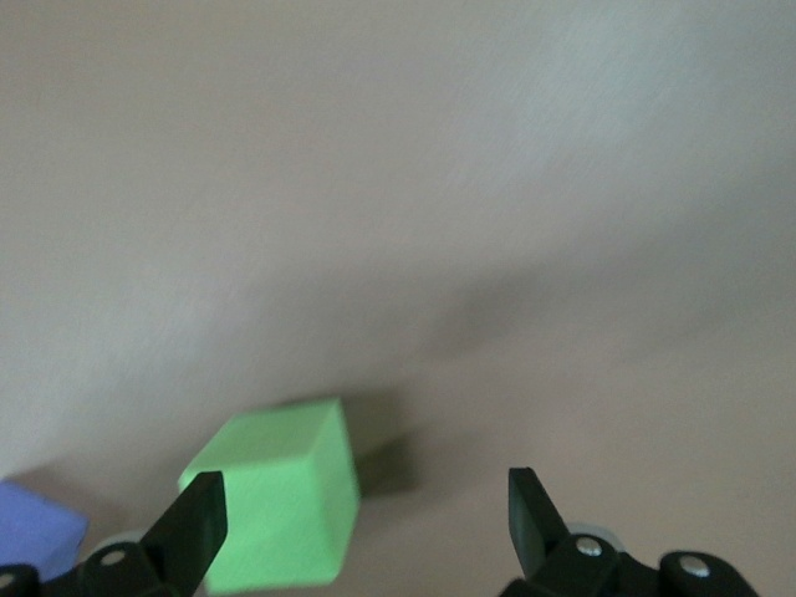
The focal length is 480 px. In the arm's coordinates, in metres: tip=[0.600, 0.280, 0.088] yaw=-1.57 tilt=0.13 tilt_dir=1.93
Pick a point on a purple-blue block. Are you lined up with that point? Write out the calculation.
Purple-blue block: at (42, 534)
Where the gripper would land: (400, 386)
Error right in the picture ~ -0.201 m
Error up in the picture ~ -0.087 m
Picture right, in the arm's axes = (cos(yaw), sin(yaw)) = (cos(-1.57), sin(-1.57)) = (0.001, -1.000)
Picture up, in the arm's axes = (-sin(yaw), cos(yaw)) = (1.000, 0.001)
Move = error right * picture right + error up * picture up = -0.201 * (0.001, -1.000) + (-0.087) * (1.000, 0.001) = (-0.087, 0.201) m
Target = tip + move = (0.600, 0.280) + (-0.087, 0.201) = (0.513, 0.481) m
Distance to move = sqrt((-0.087)**2 + 0.201**2) = 0.219 m
Lined up (within 0.02 m)? 0.219 >= 0.02, so no
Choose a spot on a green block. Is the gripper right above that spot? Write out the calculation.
Green block: at (282, 459)
Where the gripper would land: (400, 386)
Error right in the picture ~ -0.045 m
Error up in the picture ~ -0.016 m
Picture right, in the arm's axes = (cos(yaw), sin(yaw)) = (cos(-1.57), sin(-1.57)) = (0.001, -1.000)
Picture up, in the arm's axes = (-sin(yaw), cos(yaw)) = (1.000, 0.001)
Move = error right * picture right + error up * picture up = -0.045 * (0.001, -1.000) + (-0.016) * (1.000, 0.001) = (-0.016, 0.045) m
Target = tip + move = (0.600, 0.280) + (-0.016, 0.045) = (0.584, 0.325) m
Distance to move = sqrt((-0.016)**2 + 0.045**2) = 0.048 m
Lined up (within 0.02 m)? 0.048 >= 0.02, so no
